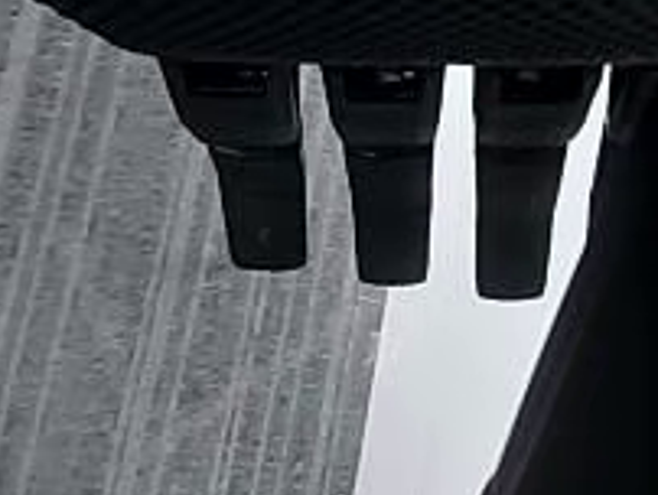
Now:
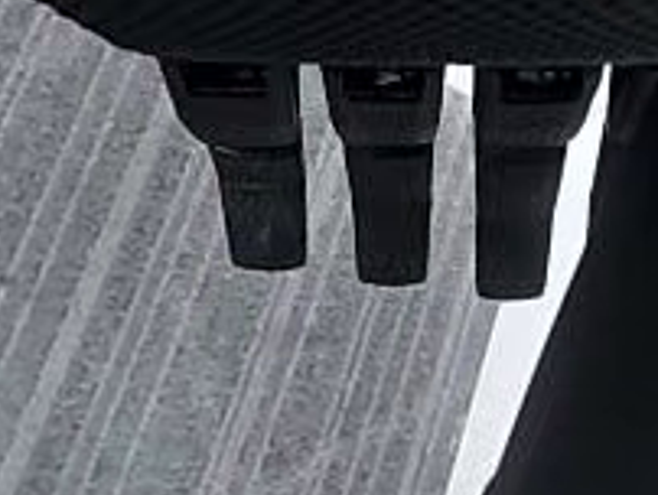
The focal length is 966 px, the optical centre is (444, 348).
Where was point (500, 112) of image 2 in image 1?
on the gripper
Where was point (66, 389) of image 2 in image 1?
out of view
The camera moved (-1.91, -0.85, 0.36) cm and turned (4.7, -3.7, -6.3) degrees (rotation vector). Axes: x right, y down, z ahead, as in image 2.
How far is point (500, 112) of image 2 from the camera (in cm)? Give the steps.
Match in image 1: it moves with the camera, so can't triangulate
Depth ≈ 12.4 cm
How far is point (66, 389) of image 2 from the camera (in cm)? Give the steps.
Match in image 1: out of view, so can't triangulate
Depth ≈ 58.9 cm
